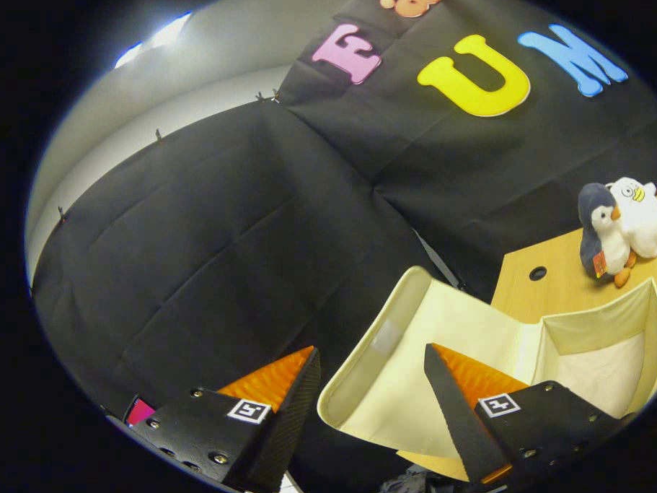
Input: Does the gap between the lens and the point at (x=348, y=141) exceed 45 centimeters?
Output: Yes.
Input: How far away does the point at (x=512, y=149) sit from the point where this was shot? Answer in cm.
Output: 48.9 centimeters.
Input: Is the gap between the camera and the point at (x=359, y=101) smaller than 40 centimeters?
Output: No.
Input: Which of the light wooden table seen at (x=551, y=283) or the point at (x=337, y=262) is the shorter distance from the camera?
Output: The light wooden table seen at (x=551, y=283), by the look of it.
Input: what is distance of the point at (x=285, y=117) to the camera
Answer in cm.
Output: It's 88.9 centimeters away.
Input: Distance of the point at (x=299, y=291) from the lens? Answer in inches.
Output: 27.4 inches.
